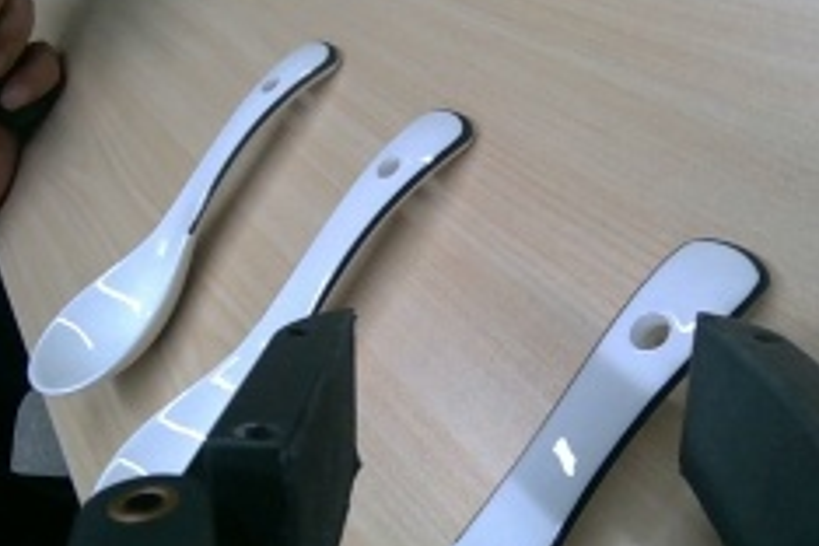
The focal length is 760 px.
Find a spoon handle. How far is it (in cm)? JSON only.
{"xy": [309, 61], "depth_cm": 22.0}
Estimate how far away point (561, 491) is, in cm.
12.3
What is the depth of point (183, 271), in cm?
22.7
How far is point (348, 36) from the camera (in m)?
0.224
